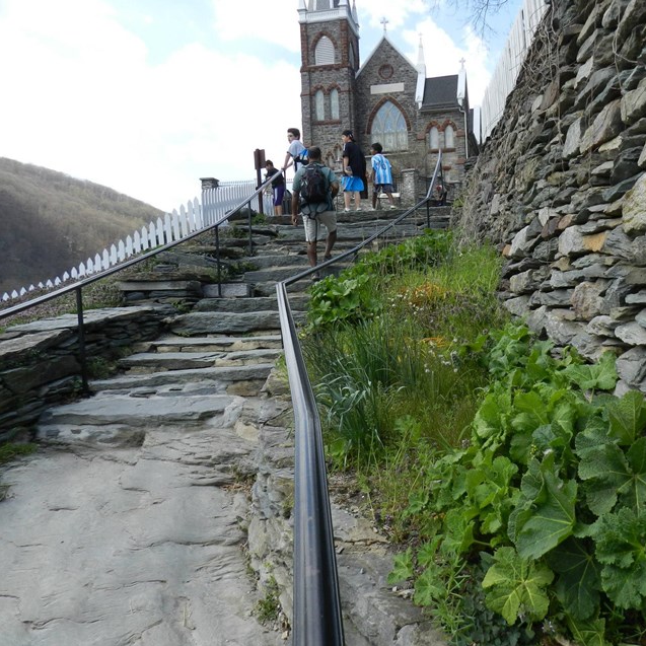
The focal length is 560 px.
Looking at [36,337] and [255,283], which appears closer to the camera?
[36,337]

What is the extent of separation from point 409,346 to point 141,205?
1102 inches

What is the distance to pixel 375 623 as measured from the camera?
1777mm

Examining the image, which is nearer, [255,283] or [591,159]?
[591,159]

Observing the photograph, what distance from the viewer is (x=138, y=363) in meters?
5.04

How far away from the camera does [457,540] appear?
184 centimetres

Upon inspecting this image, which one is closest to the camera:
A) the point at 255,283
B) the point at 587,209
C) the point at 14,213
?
the point at 587,209

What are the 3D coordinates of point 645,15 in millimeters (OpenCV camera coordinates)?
(1433, -1365, 2474)

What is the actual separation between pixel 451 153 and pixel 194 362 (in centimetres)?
2624

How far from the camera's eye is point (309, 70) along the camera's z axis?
29293 millimetres

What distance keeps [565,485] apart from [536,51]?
3.71m

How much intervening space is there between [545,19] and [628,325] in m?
2.61

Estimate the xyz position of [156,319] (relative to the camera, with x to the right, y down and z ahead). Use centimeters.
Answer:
(-175, -3, 587)

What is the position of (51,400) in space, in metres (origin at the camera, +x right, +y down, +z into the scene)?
(-2.07, 0.59, 4.25)

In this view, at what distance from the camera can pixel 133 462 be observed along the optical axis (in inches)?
143

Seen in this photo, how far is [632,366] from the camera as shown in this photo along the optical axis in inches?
87.8

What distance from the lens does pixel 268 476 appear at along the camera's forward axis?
2.87 m

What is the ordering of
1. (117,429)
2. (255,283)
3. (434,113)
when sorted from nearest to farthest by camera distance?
(117,429) → (255,283) → (434,113)

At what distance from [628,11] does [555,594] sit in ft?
8.26

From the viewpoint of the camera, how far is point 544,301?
133 inches

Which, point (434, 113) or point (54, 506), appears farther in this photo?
point (434, 113)

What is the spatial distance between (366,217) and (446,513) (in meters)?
8.03

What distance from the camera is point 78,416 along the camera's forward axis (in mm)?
4040
